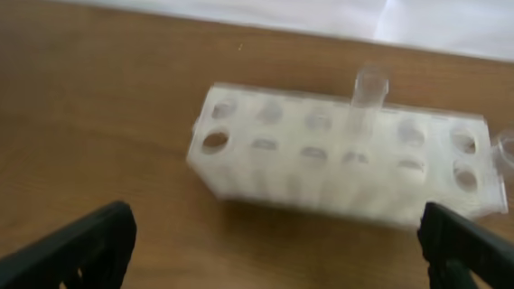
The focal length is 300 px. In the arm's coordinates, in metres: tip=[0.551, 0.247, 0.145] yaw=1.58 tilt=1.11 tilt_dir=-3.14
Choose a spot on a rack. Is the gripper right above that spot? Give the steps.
Rack: at (344, 159)
Going straight down, the gripper lands at: (289, 262)
Offset right in the picture: about 0.034 m
Offset up in the picture: about 0.050 m
Picture right, in the arm's axes = (cos(yaw), sin(yaw)) = (cos(1.58), sin(1.58)) = (-0.009, 1.000)
Picture up, in the arm's axes = (-sin(yaw), cos(yaw)) = (-1.000, -0.009)
Move = offset right * picture right + offset up * picture up = 0.034 * (-0.009, 1.000) + 0.050 * (-1.000, -0.009) = (-0.050, 0.034) m
Goal = tip + move = (0.551, 0.247) + (-0.050, 0.034) = (0.501, 0.281) m
Distance to move = sqrt((-0.050)^2 + 0.034^2) = 0.060 m
Lined up (within 0.02 m)? 0.060 >= 0.02, so no
